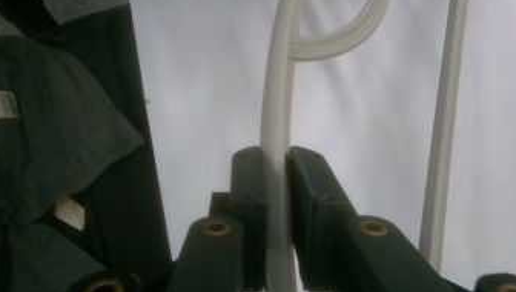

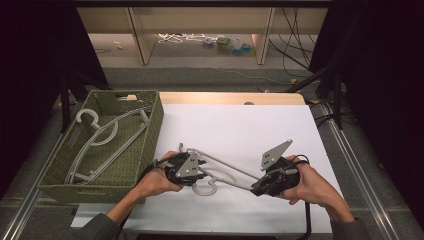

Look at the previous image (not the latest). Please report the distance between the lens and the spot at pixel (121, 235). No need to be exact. ~29 cm
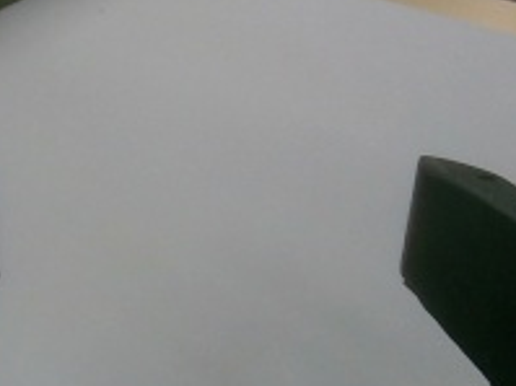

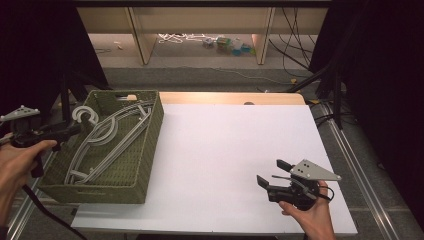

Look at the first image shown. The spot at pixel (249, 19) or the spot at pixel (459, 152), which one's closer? the spot at pixel (459, 152)
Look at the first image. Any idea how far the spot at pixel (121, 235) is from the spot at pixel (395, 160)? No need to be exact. ~23 cm
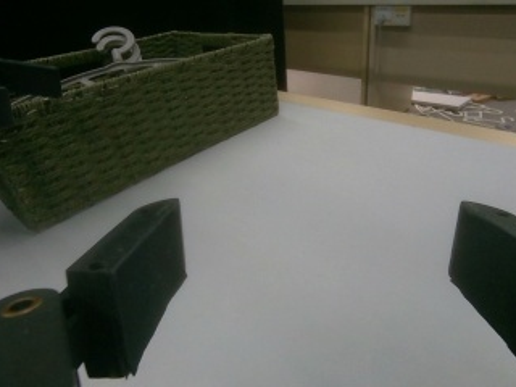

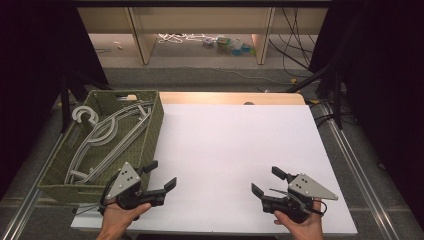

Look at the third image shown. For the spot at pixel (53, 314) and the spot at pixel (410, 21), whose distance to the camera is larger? the spot at pixel (410, 21)
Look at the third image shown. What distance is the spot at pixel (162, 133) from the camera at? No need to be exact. ~34 cm
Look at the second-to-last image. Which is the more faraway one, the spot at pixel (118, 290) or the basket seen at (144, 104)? the basket seen at (144, 104)
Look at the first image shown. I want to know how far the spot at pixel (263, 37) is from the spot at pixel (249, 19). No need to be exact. ~2 cm
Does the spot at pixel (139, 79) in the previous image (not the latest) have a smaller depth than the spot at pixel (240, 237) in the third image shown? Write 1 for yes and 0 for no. 0
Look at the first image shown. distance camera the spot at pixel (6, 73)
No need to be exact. ~34 cm
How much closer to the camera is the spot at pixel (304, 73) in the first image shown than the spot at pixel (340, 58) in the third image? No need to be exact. 17 cm
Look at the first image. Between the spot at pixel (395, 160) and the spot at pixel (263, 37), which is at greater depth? the spot at pixel (263, 37)
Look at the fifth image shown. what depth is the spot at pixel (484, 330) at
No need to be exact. ~21 cm
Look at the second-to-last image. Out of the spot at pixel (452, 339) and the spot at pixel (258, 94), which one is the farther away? the spot at pixel (258, 94)
